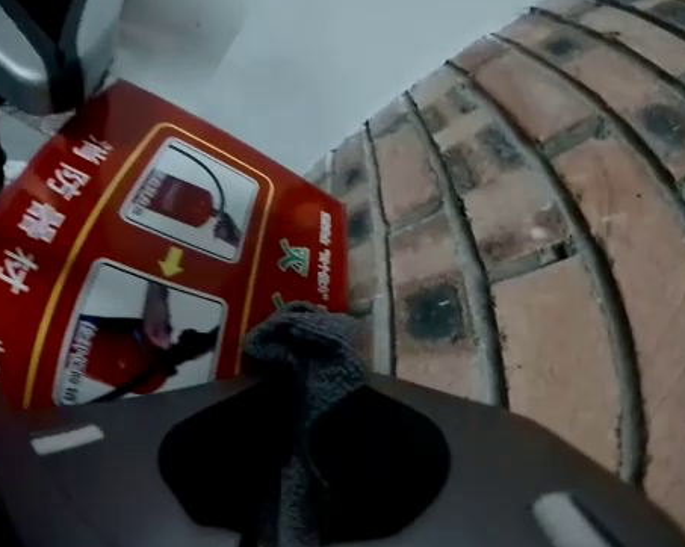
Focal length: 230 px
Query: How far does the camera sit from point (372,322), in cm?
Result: roughly 16 centimetres
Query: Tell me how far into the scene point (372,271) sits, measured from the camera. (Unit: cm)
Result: roughly 18 centimetres
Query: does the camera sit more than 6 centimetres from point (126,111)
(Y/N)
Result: Y
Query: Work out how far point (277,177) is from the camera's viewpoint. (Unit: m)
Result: roughly 0.15 metres
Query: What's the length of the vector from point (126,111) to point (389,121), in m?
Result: roughly 0.24 metres
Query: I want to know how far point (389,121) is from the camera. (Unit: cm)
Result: roughly 22 centimetres
